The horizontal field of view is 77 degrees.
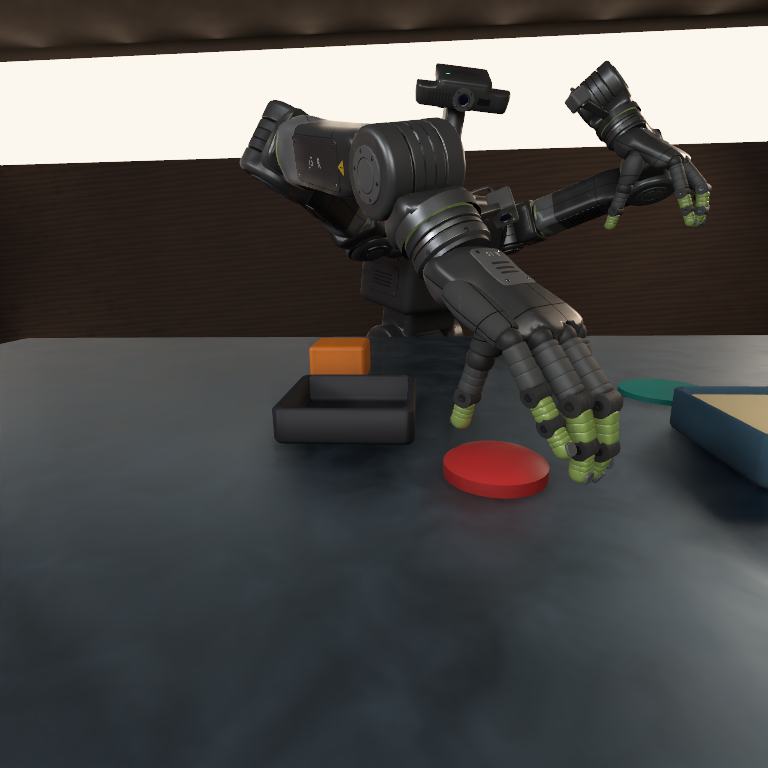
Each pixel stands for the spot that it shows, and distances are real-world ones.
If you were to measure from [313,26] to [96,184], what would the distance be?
129.0cm

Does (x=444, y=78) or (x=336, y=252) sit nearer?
(x=444, y=78)

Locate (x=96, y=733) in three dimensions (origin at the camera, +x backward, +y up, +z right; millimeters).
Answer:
(-177, -128, -105)

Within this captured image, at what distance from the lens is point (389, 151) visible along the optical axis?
1.102ft

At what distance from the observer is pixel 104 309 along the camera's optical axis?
8.450 feet

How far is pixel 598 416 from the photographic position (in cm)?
29.5

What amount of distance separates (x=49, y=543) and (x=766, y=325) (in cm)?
294.6

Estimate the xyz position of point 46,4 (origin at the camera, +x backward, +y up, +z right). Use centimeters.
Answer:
(-188.7, 147.4, -131.1)

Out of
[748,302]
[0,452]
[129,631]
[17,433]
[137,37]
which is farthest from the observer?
[748,302]

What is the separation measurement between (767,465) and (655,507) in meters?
0.092

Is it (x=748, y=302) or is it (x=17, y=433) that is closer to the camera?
(x=17, y=433)

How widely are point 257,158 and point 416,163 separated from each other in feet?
1.020

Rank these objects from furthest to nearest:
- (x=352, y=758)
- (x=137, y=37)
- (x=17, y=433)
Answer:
1. (x=137, y=37)
2. (x=17, y=433)
3. (x=352, y=758)

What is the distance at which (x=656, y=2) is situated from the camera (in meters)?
1.947

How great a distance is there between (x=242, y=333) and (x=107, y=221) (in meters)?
0.863

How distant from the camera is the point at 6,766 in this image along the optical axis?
0.546 feet

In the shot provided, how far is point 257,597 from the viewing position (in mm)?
246

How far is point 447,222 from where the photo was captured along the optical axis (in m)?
0.335

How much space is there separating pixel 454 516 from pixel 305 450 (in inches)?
6.42

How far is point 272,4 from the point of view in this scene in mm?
1914

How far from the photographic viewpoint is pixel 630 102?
28.74 inches

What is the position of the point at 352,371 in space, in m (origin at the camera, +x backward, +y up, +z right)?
(-0.644, 0.017, -0.042)

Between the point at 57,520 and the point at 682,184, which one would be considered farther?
the point at 682,184
